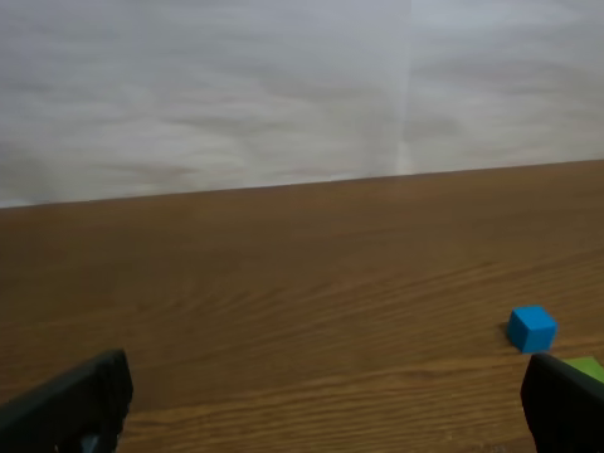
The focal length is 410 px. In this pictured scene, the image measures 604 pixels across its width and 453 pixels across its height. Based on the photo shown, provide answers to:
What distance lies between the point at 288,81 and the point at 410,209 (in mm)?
250

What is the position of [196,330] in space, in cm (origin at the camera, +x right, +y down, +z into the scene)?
(-9.3, 9.3, 37.0)

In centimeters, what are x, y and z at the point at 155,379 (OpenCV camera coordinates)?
(-11.4, 11.9, 32.2)

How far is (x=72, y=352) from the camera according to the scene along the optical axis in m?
0.35

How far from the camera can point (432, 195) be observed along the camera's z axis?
60.5cm

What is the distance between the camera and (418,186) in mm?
635

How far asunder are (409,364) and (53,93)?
54.3 cm

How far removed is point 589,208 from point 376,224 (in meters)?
0.31

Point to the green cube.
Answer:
[589, 371]

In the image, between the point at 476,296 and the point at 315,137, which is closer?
the point at 476,296

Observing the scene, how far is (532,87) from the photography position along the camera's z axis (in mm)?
634

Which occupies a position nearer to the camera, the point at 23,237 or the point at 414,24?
the point at 23,237

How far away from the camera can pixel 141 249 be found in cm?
49.3

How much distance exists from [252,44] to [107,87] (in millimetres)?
199

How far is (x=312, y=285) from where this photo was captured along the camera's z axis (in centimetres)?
42.2

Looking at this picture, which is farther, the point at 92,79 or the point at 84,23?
the point at 92,79

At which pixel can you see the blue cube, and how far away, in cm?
(532,329), 31.7 cm

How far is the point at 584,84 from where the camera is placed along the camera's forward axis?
64.5cm

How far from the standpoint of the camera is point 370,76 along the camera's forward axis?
1.941ft
